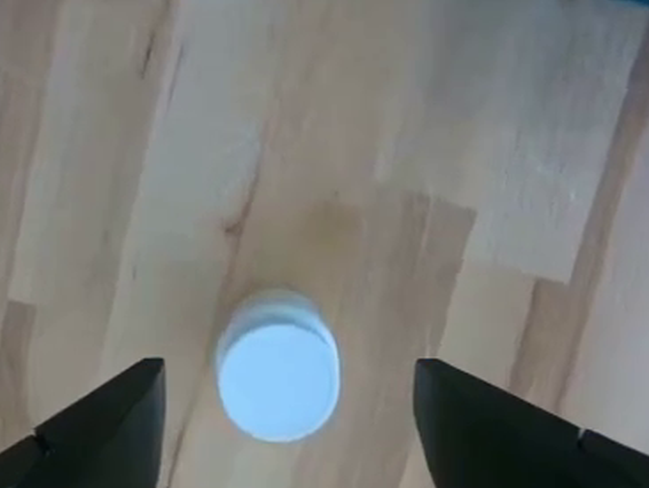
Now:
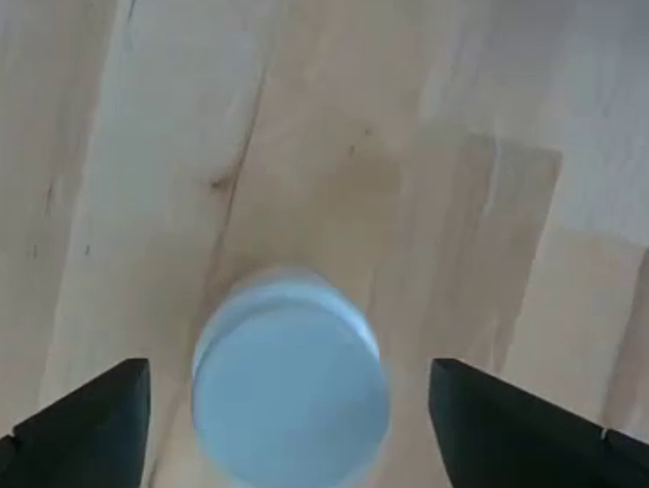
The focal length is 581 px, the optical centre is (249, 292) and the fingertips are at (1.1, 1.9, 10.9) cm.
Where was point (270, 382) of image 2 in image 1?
[270, 368]
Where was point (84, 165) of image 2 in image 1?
[131, 213]
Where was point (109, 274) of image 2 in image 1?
[150, 292]
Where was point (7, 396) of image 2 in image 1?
[73, 381]
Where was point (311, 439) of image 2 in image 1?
[294, 404]
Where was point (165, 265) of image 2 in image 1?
[191, 286]
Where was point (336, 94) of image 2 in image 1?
[314, 164]
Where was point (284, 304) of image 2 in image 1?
[275, 321]
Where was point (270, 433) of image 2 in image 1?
[270, 400]
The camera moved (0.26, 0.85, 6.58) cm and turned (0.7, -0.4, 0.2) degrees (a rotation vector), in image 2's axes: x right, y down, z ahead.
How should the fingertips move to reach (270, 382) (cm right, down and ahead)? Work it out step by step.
Match in image 1: (270, 368)
Lens distortion: small
With the camera's turn undone = (270, 368) rotated by (-0.7, 0.4, -0.2) degrees = (274, 375)
Parallax in y = 375 - 382 = -7 px, too small to triangulate
Depth by eye ≈ 10.2 cm
Right of the camera = (x - centre x) × depth / focal length = (270 - 249) × 10.2 / 581 = 0.4 cm
Down from the camera = (y - centre y) × depth / focal length = (382 - 292) × 10.2 / 581 = 1.6 cm
From the fingertips = (right, down, depth) - fingertips = (0.4, 1.6, 10.2) - (1.1, 1.9, 10.9) = (-0.7, -0.3, -0.7) cm
Would the fingertips close on that exact spot? yes
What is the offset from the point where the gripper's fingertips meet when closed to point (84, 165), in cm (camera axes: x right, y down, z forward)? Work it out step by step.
Match in image 1: (131, 213)
Lens distortion: small
With the camera's turn undone = (131, 213) rotated by (-0.7, 0.4, -0.2) degrees = (135, 221)
Parallax in y = 221 - 165 = 56 px
Pixels from centre = 221 - 292 = -71 px
Depth = (focal length × move down - pixels from centre × move ahead) / parallax = (581 × 0.85 - (-71) × 6.58) / 56 = (493.85 - (-467.18)) / 56 = 961.03 / 56 = 17.2 cm
Right of the camera = (x - centre x) × depth / focal length = (84 - 249) × 17.2 / 581 = -4.9 cm
Down from the camera = (y - centre y) × depth / focal length = (165 - 292) × 17.2 / 581 = -3.8 cm
From the fingertips = (right, down, depth) - fingertips = (-4.9, -3.8, 17.2) - (1.1, 1.9, 10.9) = (-6.0, -5.7, 6.3) cm
Would the fingertips close on that exact spot? no
